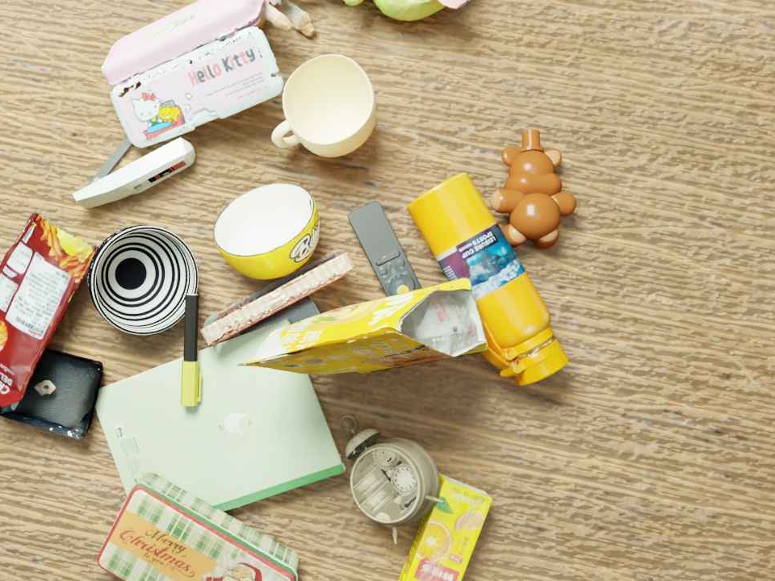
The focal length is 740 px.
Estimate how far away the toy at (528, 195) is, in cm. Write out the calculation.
Edge pixels: (537, 129), (537, 246)
True span parallel to the image plane ~ 13.1 cm
Span in the image = 246 - 129 = 117 px
Distance = focal length * true span / span in the image = 740 * 13.1 / 117 = 82.9 cm
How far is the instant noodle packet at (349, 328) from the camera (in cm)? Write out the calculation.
Edge pixels: (242, 363), (477, 306)
True span parallel to the image plane ~ 23.5 cm
Span in the image = sqrt((477 - 242)**2 + (363 - 306)**2) = 242 px
Distance = focal length * true span / span in the image = 740 * 23.5 / 242 = 71.9 cm
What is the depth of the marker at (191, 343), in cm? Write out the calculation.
Edge pixels: (190, 295), (190, 407)
True span parallel to the image plane ~ 12.5 cm
Span in the image = 407 - 295 = 112 px
Distance = focal length * true span / span in the image = 740 * 12.5 / 112 = 82.6 cm
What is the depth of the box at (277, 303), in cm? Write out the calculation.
Edge pixels: (202, 337), (350, 258)
True span parallel to the image plane ~ 18.6 cm
Span in the image = sqrt((350 - 202)**2 + (337 - 258)**2) = 168 px
Distance = focal length * true span / span in the image = 740 * 18.6 / 168 = 81.9 cm
